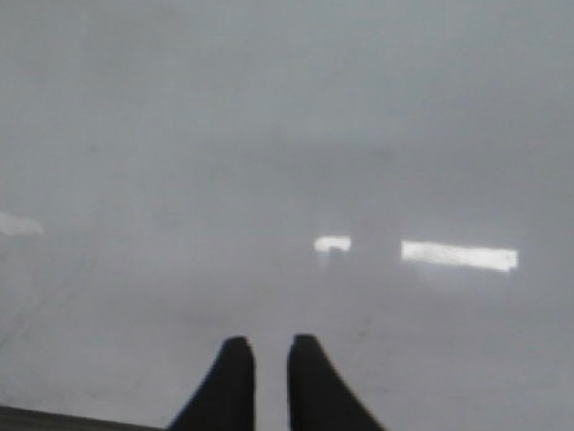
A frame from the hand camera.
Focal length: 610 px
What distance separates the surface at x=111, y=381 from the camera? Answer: 0.29 m
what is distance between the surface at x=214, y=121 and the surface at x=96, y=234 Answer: 0.08 m
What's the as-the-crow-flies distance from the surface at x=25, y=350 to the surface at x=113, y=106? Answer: 0.13 m
